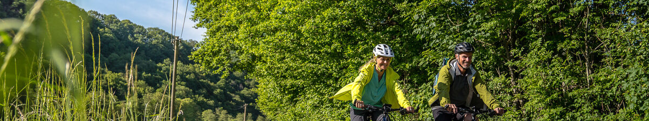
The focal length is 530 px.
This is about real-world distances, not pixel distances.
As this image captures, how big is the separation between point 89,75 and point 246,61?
822 inches

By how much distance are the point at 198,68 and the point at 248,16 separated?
5.12 meters

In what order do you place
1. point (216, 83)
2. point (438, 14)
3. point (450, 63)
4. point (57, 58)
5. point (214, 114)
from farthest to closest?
point (214, 114), point (216, 83), point (438, 14), point (450, 63), point (57, 58)

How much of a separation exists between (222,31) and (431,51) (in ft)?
49.8

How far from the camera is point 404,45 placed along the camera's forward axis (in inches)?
541

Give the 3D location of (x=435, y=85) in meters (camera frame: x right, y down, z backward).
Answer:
(1.05, 0.24, -5.01)

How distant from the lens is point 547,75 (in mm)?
8443

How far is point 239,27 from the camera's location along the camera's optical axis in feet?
74.3

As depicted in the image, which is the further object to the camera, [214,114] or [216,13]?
[214,114]

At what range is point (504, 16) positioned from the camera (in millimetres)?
9497

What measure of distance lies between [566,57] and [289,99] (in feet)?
48.4

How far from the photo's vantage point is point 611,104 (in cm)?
776

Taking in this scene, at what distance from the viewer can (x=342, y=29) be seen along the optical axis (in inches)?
612

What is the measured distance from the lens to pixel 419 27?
11263 mm

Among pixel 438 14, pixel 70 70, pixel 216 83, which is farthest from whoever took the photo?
pixel 216 83

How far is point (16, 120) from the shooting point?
7.75 feet

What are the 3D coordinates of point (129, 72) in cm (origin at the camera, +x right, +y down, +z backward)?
(-97, 6, -258)

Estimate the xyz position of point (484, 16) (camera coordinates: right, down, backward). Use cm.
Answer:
(300, -83, -1006)

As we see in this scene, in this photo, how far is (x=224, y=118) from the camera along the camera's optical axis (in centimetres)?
6870

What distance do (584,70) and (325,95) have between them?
9.83 metres

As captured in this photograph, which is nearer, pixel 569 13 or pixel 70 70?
pixel 70 70

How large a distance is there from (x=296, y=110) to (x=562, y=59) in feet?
41.0

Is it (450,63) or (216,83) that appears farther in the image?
(216,83)
